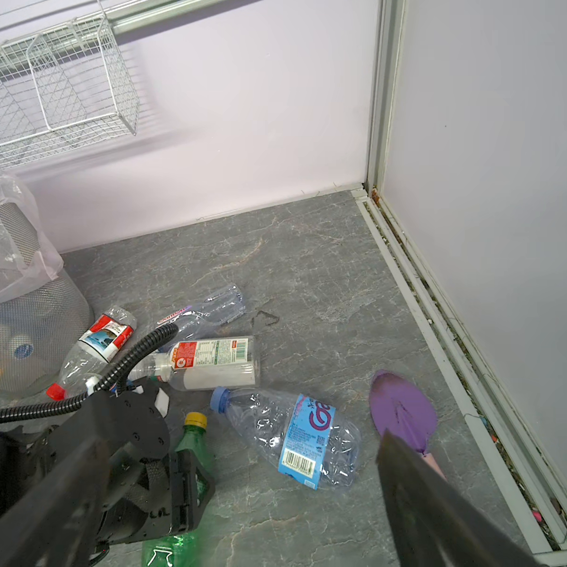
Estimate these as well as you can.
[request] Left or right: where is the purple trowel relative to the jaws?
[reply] Right
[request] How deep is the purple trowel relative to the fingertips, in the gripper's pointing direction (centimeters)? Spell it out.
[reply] Twenty-two centimetres
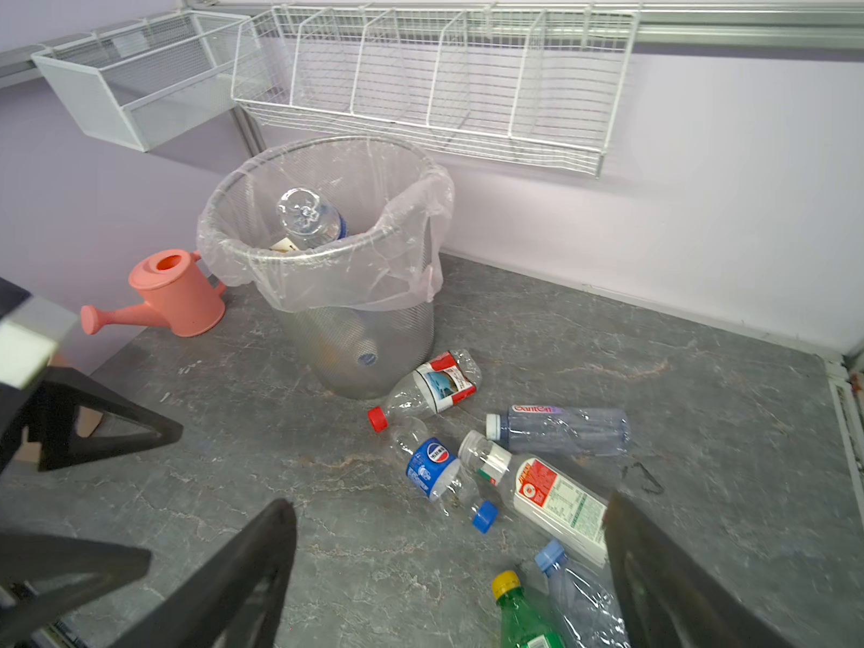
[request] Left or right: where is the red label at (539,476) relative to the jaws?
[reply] Right
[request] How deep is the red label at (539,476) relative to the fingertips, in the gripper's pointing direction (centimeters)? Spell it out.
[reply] Twenty-three centimetres
